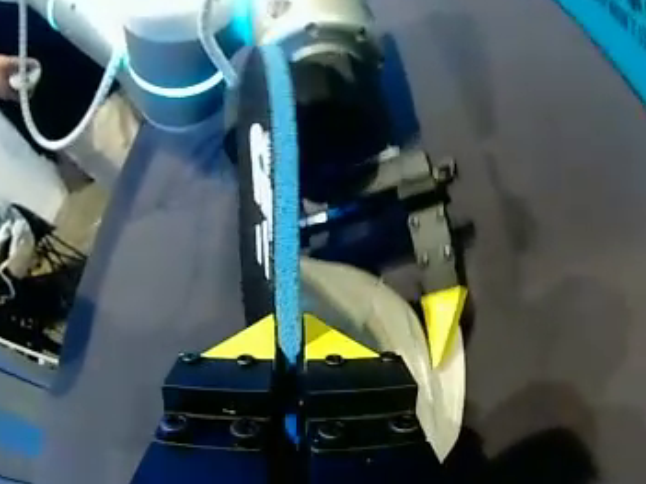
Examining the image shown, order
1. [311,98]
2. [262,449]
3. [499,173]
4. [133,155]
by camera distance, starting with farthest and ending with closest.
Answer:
1. [133,155]
2. [499,173]
3. [311,98]
4. [262,449]

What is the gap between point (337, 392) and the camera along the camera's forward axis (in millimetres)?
82

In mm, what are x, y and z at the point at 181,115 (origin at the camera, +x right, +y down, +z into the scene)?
(-137, -120, 341)

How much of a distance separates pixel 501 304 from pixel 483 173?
9.8 cm

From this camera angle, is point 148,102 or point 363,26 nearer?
point 363,26

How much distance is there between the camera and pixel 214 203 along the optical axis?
1.287 ft

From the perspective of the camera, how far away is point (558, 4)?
0.287 metres

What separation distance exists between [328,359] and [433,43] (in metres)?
0.362

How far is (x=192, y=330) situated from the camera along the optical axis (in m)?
0.320

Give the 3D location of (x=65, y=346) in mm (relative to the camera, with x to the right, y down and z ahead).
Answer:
(-315, 147, 398)

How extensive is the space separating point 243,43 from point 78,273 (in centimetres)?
222.1

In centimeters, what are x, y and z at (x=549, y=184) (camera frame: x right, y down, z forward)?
(15.4, -3.2, 22.9)

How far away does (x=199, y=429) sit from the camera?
0.074 meters

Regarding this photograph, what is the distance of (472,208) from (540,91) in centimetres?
12.2

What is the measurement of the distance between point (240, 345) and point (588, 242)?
0.695 ft

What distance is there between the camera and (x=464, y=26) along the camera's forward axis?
13.31 inches

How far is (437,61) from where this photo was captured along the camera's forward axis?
0.335 metres

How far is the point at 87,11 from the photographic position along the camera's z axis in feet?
0.968

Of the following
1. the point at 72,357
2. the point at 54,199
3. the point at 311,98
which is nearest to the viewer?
the point at 311,98

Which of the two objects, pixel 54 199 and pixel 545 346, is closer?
pixel 545 346

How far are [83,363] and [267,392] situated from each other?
397mm

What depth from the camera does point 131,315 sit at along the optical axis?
367 mm
